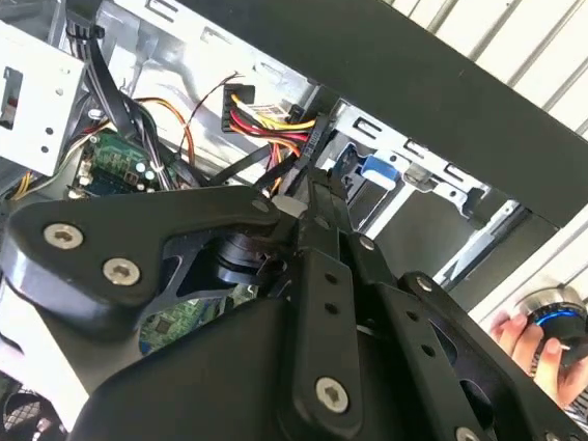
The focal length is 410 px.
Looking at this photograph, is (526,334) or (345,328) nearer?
(345,328)

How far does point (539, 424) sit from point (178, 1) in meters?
0.162

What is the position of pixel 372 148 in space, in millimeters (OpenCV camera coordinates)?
(36, -33, 190)

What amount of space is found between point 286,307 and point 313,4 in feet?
0.365

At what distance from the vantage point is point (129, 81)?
10.61 inches

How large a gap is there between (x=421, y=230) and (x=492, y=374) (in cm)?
19.4

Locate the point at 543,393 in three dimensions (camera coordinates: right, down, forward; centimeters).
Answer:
(5.6, 3.9, 9.3)

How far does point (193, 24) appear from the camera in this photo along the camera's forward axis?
0.491 ft

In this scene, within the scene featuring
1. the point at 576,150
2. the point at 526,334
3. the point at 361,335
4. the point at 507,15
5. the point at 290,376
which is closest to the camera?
the point at 290,376

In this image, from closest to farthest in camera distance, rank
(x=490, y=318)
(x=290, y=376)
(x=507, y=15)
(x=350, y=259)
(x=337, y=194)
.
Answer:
(x=290, y=376) → (x=350, y=259) → (x=337, y=194) → (x=507, y=15) → (x=490, y=318)

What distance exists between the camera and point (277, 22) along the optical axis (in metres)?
0.147

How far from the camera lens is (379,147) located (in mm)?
176

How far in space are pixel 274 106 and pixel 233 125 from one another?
0.022m

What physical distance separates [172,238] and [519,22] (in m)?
0.329

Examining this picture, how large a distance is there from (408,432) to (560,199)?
15.4 cm

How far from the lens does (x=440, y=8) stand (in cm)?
30.1

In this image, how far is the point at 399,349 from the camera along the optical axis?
8.4 centimetres

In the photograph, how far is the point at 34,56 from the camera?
0.540 ft

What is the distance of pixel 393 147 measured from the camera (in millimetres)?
176

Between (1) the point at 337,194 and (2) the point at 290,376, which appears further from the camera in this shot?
(1) the point at 337,194

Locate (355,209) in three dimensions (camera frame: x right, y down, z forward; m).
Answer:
(0.031, -0.006, 0.210)

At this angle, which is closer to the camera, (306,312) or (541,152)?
(306,312)

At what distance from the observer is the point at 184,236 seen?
0.294ft
